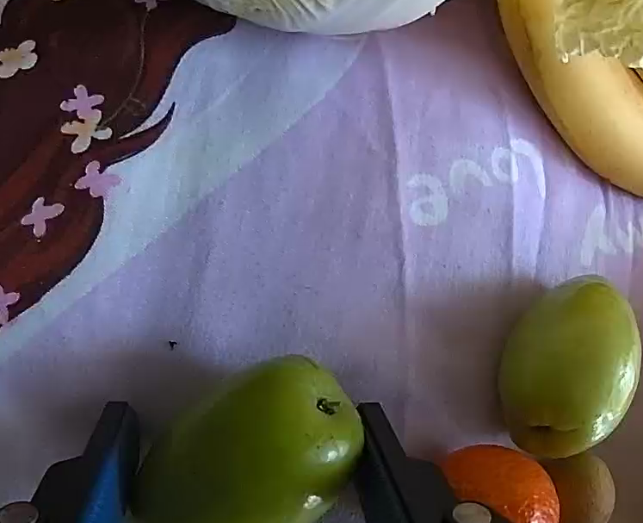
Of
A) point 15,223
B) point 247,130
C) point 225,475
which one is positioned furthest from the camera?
point 247,130

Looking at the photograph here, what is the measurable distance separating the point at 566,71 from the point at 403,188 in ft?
0.20

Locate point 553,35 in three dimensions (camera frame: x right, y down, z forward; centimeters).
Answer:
(6.7, -6.3, 13.0)

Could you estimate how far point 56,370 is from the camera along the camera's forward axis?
0.11 metres

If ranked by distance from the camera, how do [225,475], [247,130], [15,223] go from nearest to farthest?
[225,475] → [15,223] → [247,130]

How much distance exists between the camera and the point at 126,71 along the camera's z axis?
0.13 metres

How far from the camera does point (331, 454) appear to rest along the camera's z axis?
0.10 metres

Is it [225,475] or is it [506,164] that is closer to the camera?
[225,475]

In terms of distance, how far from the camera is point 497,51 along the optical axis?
161 millimetres

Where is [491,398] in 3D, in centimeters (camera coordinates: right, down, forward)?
(4.6, 3.5, 13.2)

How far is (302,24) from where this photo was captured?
0.13m

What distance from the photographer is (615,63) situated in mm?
135

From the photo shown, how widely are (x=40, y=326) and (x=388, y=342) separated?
83 millimetres

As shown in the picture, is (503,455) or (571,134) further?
(571,134)

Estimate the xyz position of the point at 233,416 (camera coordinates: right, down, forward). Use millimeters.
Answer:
(-16, 29, 94)

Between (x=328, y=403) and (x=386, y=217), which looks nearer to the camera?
(x=328, y=403)

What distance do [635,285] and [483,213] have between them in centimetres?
6.8

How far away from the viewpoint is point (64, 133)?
12.1 centimetres

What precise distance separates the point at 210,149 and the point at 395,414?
0.08 metres

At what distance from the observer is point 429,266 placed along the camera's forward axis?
0.14m

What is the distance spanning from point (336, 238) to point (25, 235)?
77 millimetres

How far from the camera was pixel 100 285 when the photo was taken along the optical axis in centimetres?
11.4

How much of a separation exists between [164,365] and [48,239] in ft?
0.14
